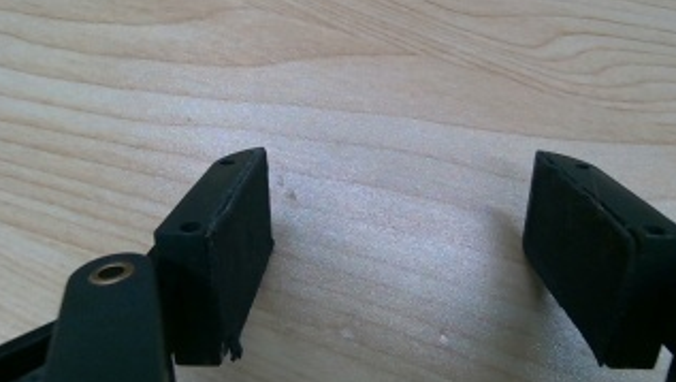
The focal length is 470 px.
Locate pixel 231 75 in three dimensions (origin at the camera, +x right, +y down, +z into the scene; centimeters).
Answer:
(-3.1, -3.4, 13.5)

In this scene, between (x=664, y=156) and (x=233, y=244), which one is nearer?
(x=233, y=244)

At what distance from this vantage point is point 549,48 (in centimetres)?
13.8

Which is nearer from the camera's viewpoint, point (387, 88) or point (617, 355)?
point (617, 355)

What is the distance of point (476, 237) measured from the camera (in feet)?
0.369

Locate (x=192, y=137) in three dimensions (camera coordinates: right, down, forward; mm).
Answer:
(-39, -15, 127)

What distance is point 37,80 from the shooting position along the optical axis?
0.136 m

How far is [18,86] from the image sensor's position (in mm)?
135

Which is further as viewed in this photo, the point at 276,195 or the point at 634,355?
the point at 276,195

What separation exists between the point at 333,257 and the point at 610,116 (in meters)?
0.088

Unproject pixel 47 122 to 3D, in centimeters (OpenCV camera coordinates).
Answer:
(-7.9, -1.9, 13.0)

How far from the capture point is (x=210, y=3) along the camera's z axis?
0.148 m

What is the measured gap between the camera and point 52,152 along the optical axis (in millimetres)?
125

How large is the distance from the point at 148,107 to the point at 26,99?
0.035 meters

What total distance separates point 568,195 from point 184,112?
0.328 feet

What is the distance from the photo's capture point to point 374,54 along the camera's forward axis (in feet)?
0.452

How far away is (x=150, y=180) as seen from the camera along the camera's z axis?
0.398 feet

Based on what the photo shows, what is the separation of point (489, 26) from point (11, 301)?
0.483 ft

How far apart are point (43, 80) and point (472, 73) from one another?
12.5 centimetres

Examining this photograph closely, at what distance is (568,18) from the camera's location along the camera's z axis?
0.142 meters

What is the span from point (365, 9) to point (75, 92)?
89 millimetres
